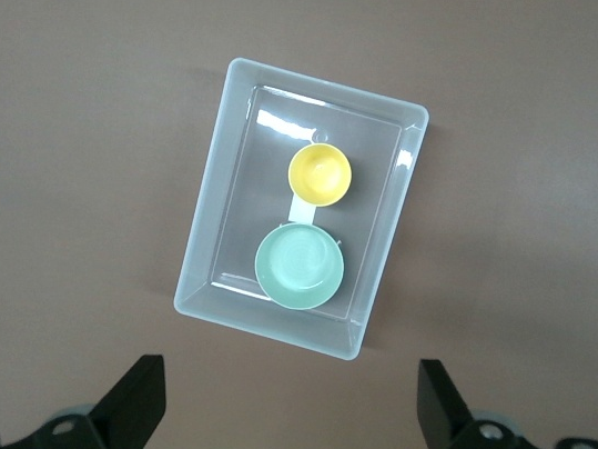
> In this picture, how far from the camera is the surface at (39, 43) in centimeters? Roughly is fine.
About 63 centimetres from the camera.
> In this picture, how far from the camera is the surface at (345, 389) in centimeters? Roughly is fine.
About 65 centimetres from the camera.
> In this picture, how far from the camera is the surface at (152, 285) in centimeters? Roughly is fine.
About 66 centimetres from the camera.
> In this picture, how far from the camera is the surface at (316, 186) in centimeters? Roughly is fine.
About 57 centimetres from the camera.
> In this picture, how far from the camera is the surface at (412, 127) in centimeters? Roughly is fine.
About 55 centimetres from the camera.
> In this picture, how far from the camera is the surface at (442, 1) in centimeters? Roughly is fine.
About 57 centimetres from the camera.
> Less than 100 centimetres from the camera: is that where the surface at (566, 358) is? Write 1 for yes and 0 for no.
1
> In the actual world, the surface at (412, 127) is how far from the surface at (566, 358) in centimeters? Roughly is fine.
Around 41 centimetres.
